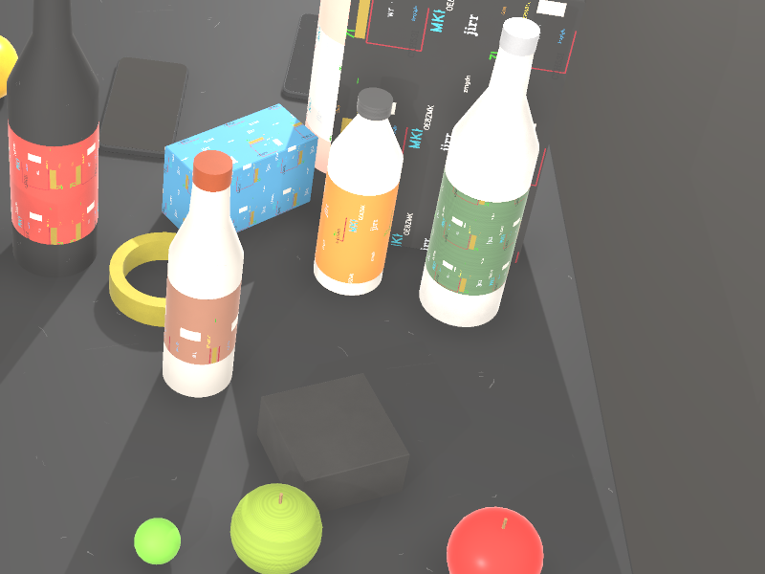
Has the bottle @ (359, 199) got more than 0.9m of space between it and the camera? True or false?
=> true
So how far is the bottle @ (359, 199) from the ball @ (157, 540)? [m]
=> approx. 0.36m
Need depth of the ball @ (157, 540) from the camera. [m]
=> approx. 1.16m
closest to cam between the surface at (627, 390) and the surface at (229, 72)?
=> the surface at (229, 72)
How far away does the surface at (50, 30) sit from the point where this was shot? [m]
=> approx. 1.24m
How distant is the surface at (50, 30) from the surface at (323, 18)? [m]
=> approx. 0.30m
